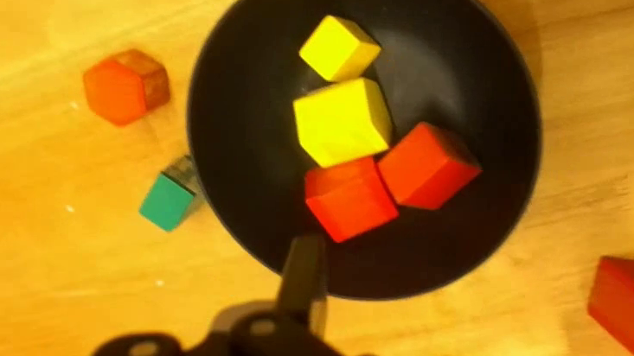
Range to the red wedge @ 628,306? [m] Somewhere near 0.33 m.
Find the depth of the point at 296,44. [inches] 14 in, roughly.
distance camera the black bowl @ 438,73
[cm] 34 cm or so.
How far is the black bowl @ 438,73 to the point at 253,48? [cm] It's about 10 cm.
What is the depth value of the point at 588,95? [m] It's 0.33 m away.
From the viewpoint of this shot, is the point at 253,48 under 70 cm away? Yes.
